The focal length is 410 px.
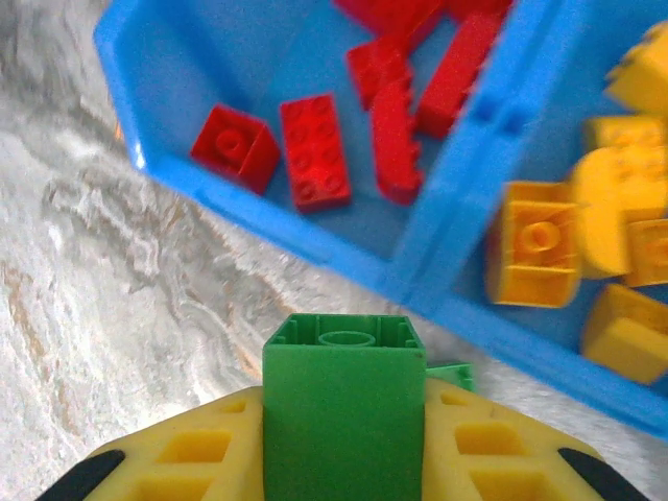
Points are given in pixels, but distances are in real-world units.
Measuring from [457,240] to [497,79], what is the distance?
0.179 ft

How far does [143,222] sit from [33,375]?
0.383ft

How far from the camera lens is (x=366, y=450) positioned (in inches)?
2.97

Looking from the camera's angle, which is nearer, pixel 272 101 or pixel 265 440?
pixel 265 440

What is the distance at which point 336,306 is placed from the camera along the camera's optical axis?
0.24 metres

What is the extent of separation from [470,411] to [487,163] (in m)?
0.08

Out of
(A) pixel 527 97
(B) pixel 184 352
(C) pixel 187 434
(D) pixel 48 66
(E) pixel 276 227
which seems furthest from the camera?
(D) pixel 48 66

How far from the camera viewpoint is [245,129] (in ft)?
0.72

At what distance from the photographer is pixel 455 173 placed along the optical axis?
129mm

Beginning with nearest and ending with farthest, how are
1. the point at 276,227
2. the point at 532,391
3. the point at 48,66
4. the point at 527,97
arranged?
the point at 527,97
the point at 276,227
the point at 532,391
the point at 48,66

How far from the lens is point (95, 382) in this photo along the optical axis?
0.813 ft

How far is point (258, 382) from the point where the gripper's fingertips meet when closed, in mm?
156

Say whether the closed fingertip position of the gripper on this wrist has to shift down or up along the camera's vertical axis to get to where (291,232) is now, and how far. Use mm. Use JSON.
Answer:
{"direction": "up", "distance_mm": 44}

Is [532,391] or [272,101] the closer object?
[532,391]

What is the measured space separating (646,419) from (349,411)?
0.15 meters

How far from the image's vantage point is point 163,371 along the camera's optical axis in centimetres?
24.4

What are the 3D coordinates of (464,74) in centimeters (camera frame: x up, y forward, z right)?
(9.5, 21.7, 6.9)

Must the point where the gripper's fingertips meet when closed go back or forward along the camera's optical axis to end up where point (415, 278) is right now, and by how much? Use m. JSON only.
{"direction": "forward", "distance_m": 0.069}

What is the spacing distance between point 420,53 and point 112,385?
0.920 feet

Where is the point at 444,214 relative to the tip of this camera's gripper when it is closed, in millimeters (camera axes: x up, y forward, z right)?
(47, 41, 35)

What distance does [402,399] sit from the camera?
0.07 metres

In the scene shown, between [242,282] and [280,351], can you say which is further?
[242,282]

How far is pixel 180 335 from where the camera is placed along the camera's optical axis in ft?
0.81

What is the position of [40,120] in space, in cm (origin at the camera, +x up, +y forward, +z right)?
(9.3, 28.6, -20.9)

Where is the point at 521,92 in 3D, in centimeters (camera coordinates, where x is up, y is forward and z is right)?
(5.2, 13.2, 6.1)

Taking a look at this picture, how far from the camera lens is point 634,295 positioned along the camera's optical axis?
207mm

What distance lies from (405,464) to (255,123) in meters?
0.19
